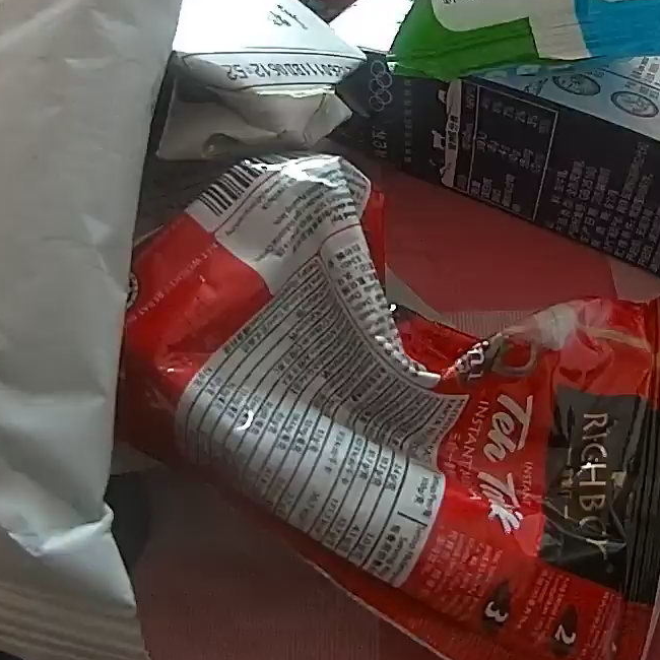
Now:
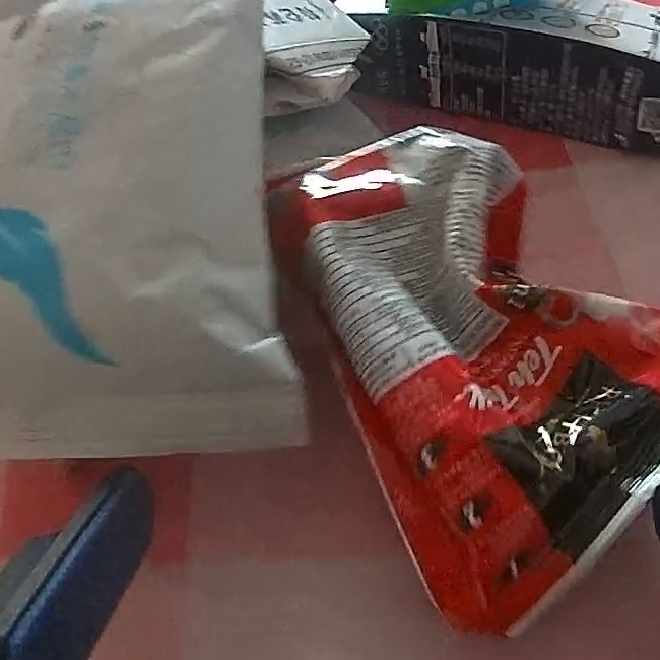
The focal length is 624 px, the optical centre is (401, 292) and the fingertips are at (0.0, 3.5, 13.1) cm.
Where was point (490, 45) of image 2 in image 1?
[535, 123]
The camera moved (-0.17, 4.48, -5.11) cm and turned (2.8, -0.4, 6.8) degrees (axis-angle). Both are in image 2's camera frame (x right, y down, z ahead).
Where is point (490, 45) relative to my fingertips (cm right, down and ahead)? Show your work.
Same point in image 1: (535, 123)
Lens distortion: too large to triangulate
Depth ≈ 18.9 cm
Right of the camera ≈ 2.9 cm
Down from the camera ≈ -8.0 cm
From the fingertips = (right, down, depth) − fingertips = (2.9, -8.0, 18.9) − (0.0, 3.5, 13.1) = (2.9, -11.5, 5.8) cm
Between the fingers? no
